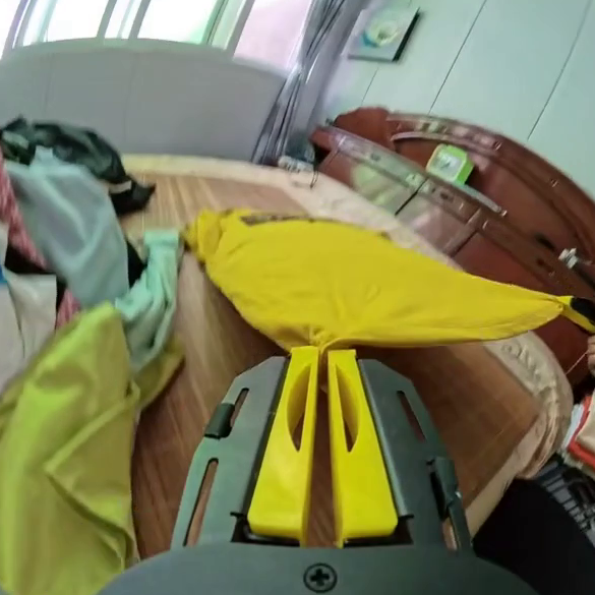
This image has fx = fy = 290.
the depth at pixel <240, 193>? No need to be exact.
1.45 m
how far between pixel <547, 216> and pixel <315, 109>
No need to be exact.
2.47 m
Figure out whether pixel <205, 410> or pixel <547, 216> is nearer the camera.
pixel <205, 410>
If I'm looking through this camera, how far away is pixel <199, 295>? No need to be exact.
0.69 m
